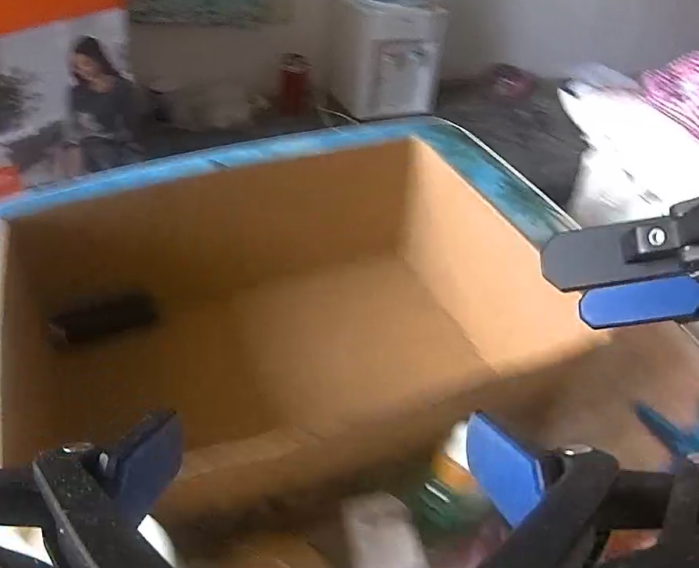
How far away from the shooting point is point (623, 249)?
0.173 metres

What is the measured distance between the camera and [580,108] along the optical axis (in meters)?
0.730

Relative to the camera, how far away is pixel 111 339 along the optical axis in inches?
16.17

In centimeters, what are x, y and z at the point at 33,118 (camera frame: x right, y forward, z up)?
(-59.3, 95.1, 31.3)

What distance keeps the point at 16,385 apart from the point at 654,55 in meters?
2.810

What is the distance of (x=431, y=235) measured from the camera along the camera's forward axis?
0.452 meters

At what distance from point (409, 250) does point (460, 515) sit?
0.266 metres

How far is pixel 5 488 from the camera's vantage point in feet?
0.266

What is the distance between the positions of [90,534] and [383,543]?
0.224m

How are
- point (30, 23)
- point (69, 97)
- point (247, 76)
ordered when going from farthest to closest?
point (247, 76) → point (69, 97) → point (30, 23)

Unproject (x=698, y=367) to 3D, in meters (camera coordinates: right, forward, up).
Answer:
(0.301, 0.433, -0.071)

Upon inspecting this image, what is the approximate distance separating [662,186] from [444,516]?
20.92 inches

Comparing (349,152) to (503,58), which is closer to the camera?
(349,152)

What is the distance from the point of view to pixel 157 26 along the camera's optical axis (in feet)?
5.023

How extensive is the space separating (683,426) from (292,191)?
1.139 feet

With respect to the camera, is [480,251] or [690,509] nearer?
[690,509]

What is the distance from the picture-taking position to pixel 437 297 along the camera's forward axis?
467 millimetres

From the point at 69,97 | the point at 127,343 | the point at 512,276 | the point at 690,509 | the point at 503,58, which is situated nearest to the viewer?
the point at 690,509

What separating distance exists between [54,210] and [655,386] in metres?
0.461

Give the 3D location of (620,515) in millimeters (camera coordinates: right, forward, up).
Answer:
(46, 86, -39)

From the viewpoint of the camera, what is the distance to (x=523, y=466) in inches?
4.28

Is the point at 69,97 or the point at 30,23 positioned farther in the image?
the point at 69,97

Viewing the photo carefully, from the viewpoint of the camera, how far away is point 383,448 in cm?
25.2
